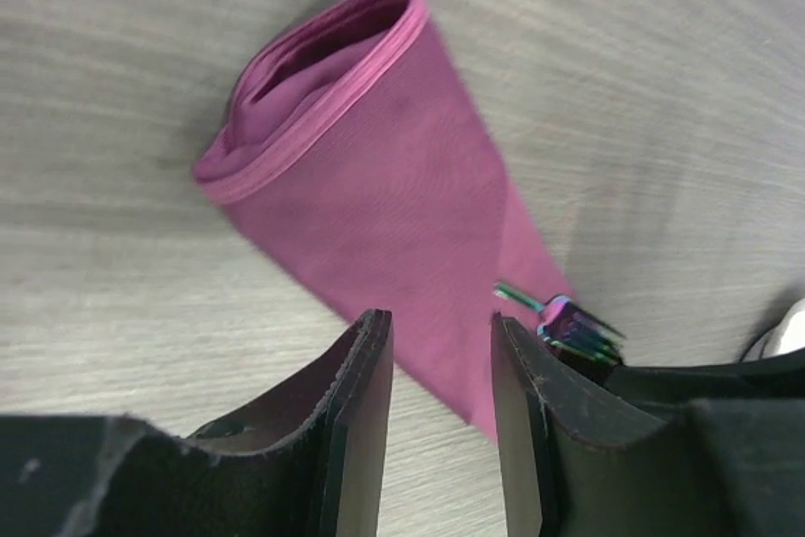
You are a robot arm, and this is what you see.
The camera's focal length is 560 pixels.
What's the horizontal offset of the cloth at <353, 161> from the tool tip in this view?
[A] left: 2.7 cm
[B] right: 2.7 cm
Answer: A
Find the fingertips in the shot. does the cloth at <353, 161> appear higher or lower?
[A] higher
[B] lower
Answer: A
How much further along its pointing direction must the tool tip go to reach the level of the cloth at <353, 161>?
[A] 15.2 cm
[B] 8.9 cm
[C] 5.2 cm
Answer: C
